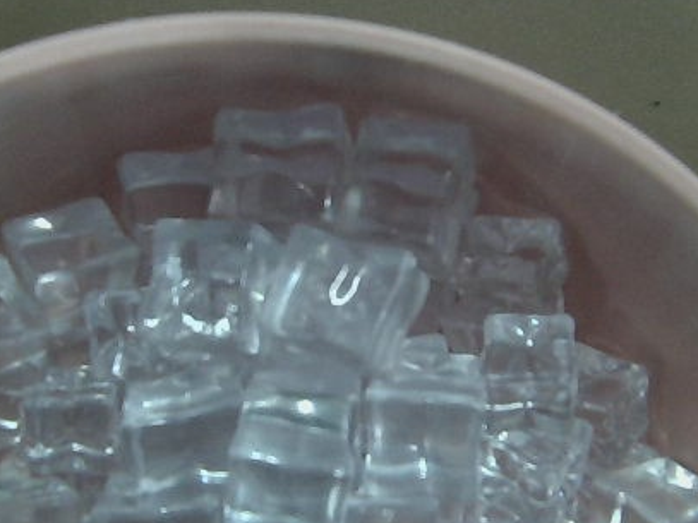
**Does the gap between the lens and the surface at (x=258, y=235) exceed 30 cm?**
Nope.

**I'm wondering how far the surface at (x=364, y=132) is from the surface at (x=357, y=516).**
Approx. 7.6 cm.

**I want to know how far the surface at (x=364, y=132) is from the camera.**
Approx. 14.1 cm.

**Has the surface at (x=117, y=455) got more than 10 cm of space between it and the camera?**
Yep.

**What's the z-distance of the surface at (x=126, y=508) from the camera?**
Approx. 15.8 cm.

